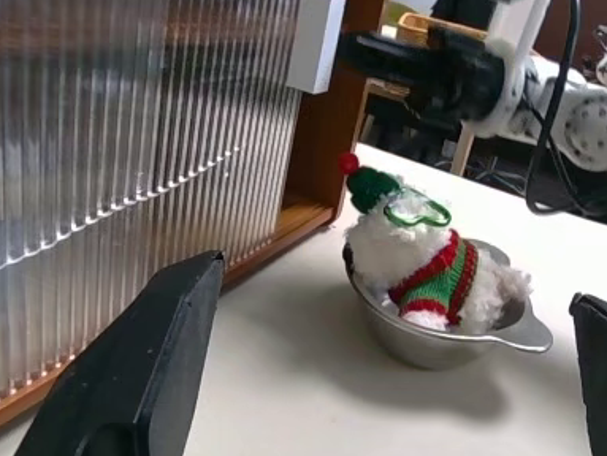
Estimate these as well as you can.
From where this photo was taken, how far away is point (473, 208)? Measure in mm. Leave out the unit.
642
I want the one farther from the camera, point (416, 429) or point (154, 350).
point (416, 429)
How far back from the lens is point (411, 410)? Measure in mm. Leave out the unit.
336
